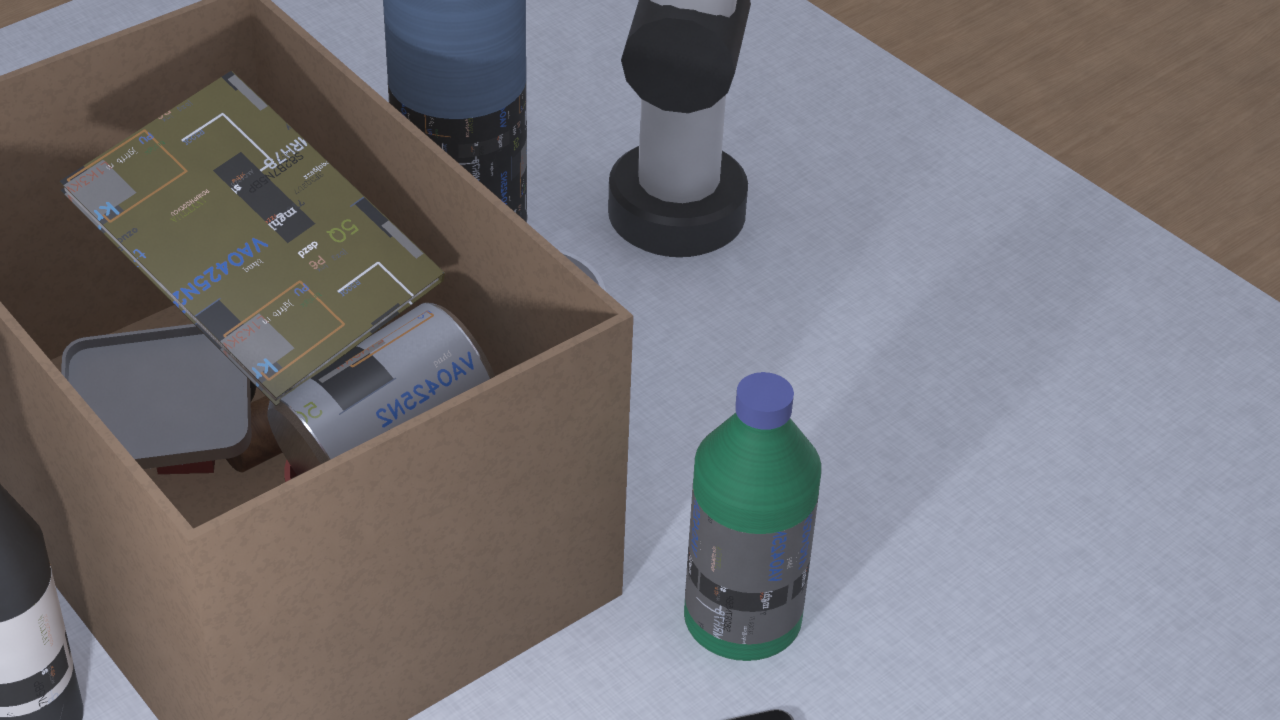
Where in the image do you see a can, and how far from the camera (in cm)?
(378,386), 115.3 cm

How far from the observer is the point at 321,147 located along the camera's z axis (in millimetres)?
1322

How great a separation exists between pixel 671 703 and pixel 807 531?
0.127 m

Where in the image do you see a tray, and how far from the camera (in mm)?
(163, 394), 1301 mm

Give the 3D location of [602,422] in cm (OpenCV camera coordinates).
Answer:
(-2.0, 3.3, 114.2)

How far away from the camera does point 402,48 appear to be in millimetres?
1309

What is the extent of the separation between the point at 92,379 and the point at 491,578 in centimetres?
31.4

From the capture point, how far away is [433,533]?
43.37 inches

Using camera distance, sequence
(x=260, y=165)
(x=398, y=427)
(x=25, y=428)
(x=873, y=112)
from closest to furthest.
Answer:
(x=398, y=427) → (x=25, y=428) → (x=260, y=165) → (x=873, y=112)

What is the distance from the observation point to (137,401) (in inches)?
51.12

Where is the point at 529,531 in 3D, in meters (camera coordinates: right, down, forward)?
(-0.060, 0.093, 1.157)

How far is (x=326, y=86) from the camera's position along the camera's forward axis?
50.32 inches

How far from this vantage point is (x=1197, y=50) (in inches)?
110.74

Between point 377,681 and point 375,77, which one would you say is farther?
point 375,77

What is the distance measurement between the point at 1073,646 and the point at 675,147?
430 millimetres

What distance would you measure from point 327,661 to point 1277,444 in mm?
631

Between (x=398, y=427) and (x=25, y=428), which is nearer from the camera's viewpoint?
(x=398, y=427)

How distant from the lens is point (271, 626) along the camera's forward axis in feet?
3.474

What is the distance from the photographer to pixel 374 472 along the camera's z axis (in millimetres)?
1042
